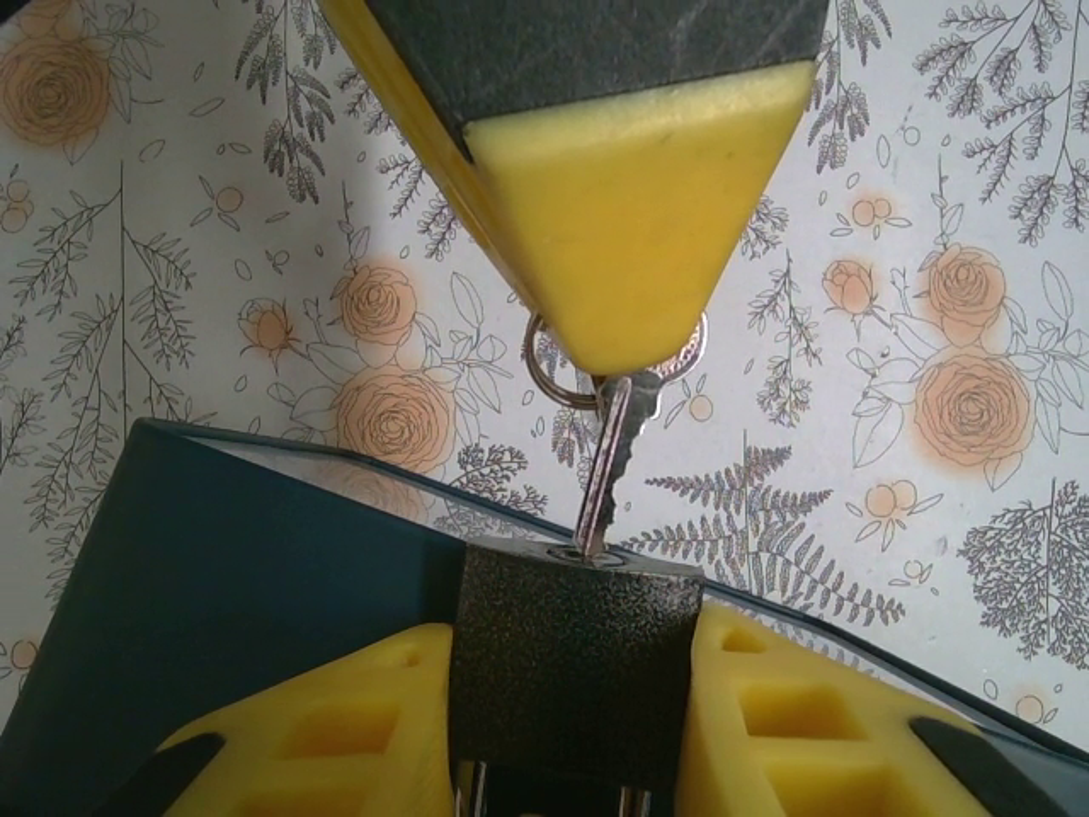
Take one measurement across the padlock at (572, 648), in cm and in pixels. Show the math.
Physical span ≈ 2.6 cm
Edge pixels: (554, 773), (586, 560)
Apparent span = √((586 − 554)² + (773 − 560)²) = 215 px
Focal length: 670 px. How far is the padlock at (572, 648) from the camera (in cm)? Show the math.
Depth = focal length × physical span / apparent span = 670 × 2.6 / 215 = 8.1 cm
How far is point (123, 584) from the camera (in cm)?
9.9
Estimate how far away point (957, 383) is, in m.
0.221
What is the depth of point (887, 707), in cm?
6.6
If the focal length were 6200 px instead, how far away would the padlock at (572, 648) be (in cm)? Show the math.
Depth = focal length × physical span / apparent span = 6200 × 2.6 / 215 = 75.0 cm
